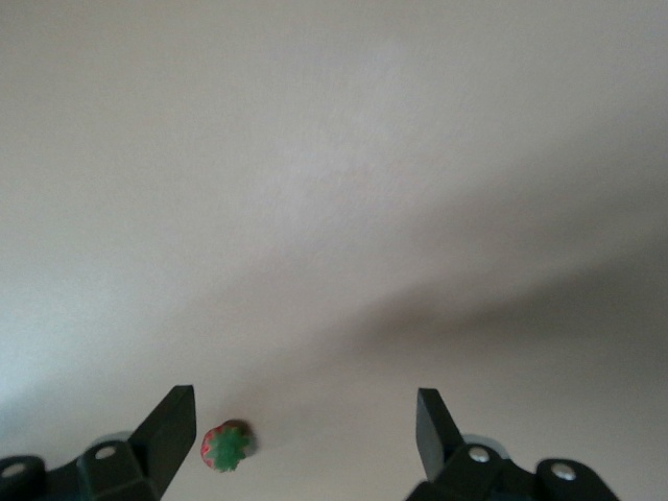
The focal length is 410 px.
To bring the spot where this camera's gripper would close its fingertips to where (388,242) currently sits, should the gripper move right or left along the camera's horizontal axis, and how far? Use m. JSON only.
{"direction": "right", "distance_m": 0.043}

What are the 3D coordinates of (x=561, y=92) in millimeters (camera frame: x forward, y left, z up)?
(207, -116, 83)

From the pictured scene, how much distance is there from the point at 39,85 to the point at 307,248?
9.44 inches

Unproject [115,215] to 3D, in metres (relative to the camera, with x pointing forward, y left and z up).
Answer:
(0.301, 0.166, 0.027)

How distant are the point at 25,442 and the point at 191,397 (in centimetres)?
35.4

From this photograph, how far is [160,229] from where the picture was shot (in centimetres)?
29.2

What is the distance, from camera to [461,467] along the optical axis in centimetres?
10.2

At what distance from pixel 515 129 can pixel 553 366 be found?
137 mm

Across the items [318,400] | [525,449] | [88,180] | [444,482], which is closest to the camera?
[444,482]

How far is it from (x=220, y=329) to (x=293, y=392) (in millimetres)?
70

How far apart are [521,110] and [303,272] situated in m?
0.159

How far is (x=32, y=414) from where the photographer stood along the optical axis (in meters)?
0.368

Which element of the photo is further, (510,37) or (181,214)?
(181,214)

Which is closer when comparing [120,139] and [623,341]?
[623,341]

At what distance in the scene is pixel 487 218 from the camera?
228 mm

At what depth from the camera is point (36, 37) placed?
0.958 feet

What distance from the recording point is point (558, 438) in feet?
0.781

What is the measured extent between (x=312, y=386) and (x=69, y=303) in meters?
0.216

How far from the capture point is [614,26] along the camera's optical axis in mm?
196

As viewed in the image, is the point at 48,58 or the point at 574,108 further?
the point at 48,58

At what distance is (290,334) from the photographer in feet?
0.909

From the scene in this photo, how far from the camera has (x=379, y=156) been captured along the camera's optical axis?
23.9cm

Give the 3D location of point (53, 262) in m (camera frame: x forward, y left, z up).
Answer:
(0.327, 0.231, -0.008)

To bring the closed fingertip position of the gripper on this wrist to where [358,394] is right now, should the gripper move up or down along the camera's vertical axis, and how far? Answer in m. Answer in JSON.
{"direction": "down", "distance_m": 0.035}

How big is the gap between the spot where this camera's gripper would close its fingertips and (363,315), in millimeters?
102

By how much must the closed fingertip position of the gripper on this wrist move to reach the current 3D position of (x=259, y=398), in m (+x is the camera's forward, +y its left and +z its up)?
(0.130, 0.046, -0.047)

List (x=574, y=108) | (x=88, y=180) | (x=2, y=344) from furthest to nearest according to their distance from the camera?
(x=2, y=344) → (x=88, y=180) → (x=574, y=108)
